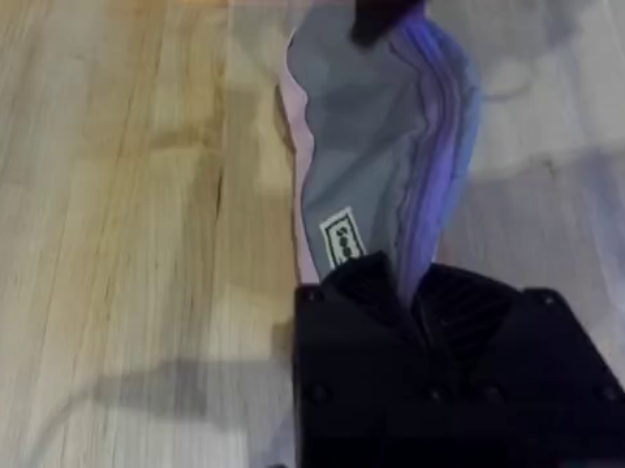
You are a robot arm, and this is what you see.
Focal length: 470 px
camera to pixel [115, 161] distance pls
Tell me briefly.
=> The distance between the lens and pixel [115, 161] is 296 mm.
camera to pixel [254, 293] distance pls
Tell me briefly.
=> The distance between the lens and pixel [254, 293] is 271 mm.
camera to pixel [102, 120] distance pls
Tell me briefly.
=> The distance between the lens and pixel [102, 120] is 307 mm.
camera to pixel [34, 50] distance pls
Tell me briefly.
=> The distance between the lens and pixel [34, 50] is 325 mm.
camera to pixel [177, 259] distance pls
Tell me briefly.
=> The distance between the lens and pixel [177, 259] is 275 mm.
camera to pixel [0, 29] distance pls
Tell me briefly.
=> The distance between the lens and pixel [0, 29] is 330 mm.
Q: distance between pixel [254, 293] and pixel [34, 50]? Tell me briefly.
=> The distance of pixel [254, 293] from pixel [34, 50] is about 238 mm.
